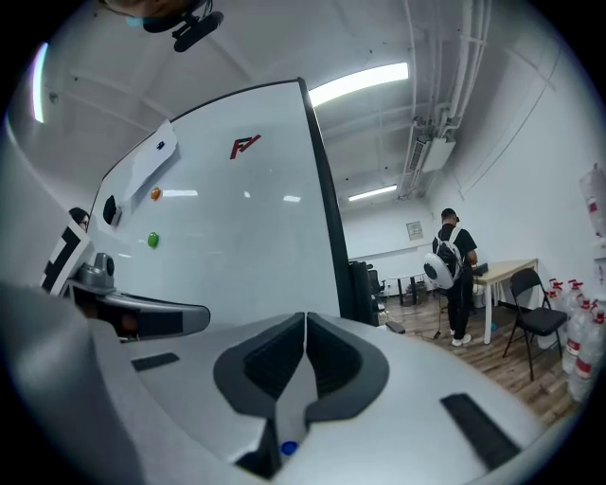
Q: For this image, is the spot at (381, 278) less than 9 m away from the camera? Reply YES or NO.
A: YES.
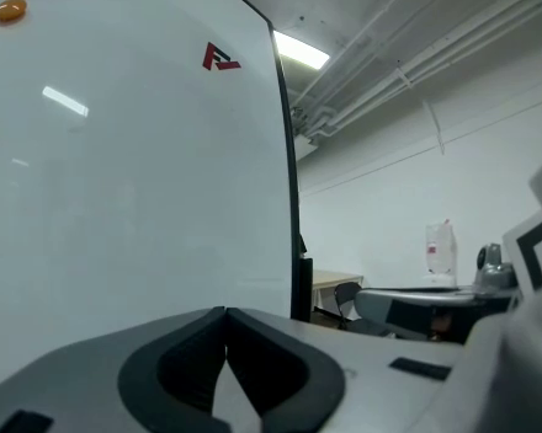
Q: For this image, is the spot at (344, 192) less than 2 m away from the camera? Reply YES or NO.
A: NO.
